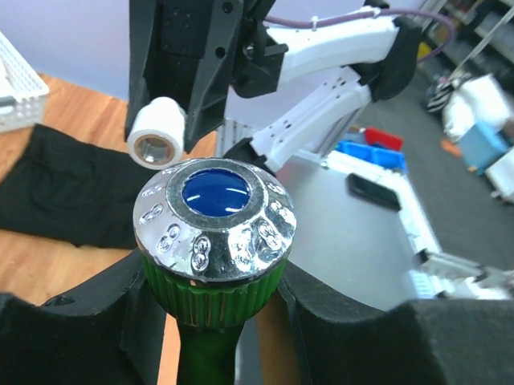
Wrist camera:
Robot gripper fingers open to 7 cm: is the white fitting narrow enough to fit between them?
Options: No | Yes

Yes

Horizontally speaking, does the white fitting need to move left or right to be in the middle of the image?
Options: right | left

right

